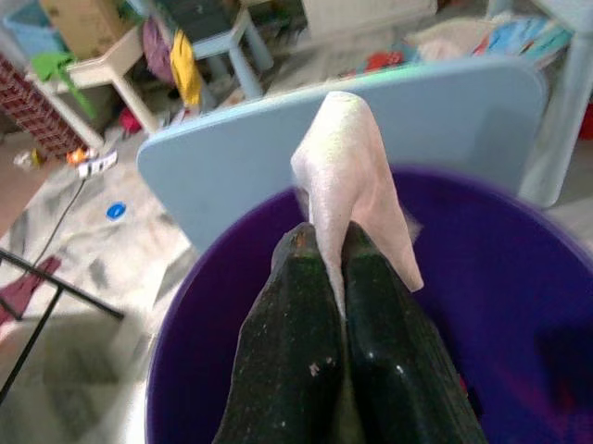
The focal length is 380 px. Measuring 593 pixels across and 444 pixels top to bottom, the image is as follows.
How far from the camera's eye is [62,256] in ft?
4.411

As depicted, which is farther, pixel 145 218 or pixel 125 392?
pixel 145 218

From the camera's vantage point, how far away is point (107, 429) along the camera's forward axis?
86.9 cm

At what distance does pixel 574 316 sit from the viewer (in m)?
0.218

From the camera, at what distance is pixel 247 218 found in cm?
29.8

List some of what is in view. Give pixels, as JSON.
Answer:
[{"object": "white tissue", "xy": [358, 199]}]

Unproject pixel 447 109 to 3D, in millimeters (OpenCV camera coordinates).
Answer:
(117, -84, 293)

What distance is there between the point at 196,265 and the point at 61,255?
1.312 metres

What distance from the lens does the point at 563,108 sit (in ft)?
2.337

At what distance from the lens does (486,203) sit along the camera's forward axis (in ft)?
0.820

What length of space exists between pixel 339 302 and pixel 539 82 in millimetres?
290

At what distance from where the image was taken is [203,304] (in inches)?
11.42

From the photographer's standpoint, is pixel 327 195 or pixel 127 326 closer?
pixel 327 195

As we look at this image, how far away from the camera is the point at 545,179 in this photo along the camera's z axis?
2.747ft

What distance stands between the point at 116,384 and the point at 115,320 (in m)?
0.195

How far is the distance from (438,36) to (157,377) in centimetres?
113.3

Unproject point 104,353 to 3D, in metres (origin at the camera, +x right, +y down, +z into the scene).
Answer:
(-0.513, 0.365, 1.008)

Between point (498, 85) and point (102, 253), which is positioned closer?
point (498, 85)
